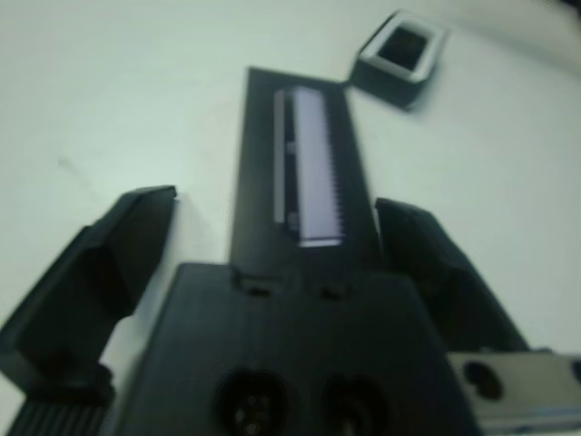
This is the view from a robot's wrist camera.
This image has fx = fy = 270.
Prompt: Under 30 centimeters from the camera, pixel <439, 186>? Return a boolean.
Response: True

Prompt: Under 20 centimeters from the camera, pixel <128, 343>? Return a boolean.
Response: True

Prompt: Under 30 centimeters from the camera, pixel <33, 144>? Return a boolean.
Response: True

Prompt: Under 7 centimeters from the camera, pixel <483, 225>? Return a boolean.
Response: False

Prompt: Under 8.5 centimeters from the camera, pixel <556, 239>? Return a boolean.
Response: False

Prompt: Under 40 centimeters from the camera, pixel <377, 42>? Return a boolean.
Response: True

